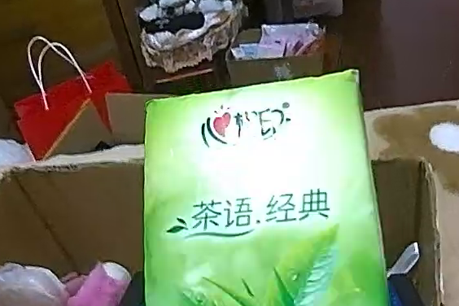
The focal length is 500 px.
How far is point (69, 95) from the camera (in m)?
0.89
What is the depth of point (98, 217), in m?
0.29
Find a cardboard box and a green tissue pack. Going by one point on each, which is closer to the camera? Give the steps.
Cardboard box: at (63, 220), depth ~ 29.6 cm
Green tissue pack: at (263, 242), depth ~ 9.9 cm
Comparison: 9.9 < 29.6
Answer: green tissue pack
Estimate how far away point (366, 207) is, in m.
0.10
